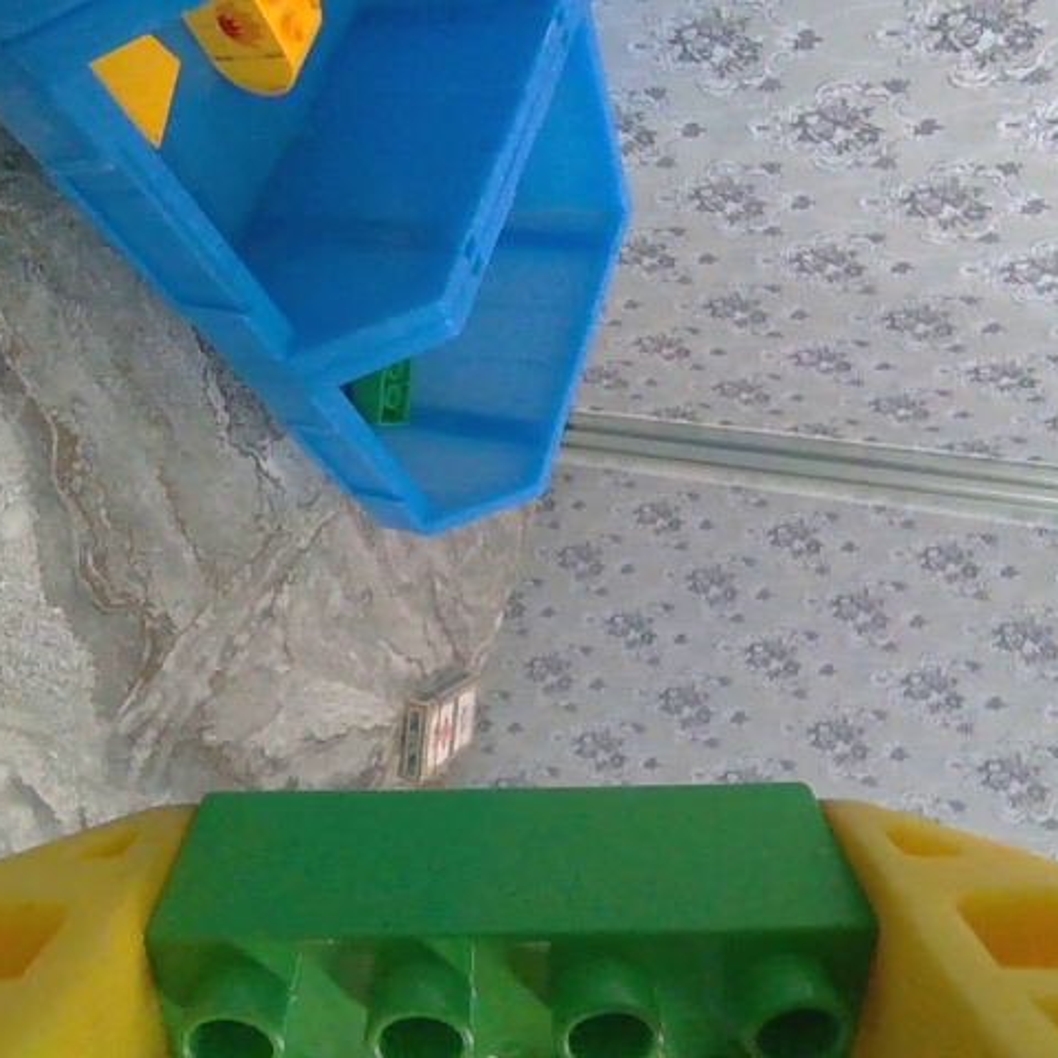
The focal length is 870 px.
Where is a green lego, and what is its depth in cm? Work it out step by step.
Location: (660, 920)
Endpoints: (150, 921), (873, 921)
Size in pixels = 873 - 150 = 723 px
Physical size ≈ 6.1 cm
Depth = focal length × physical size / size in pixels = 870 × 6.1 / 723 = 7.3 cm
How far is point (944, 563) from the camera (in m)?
0.747
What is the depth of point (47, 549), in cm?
31.9
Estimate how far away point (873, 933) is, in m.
0.075
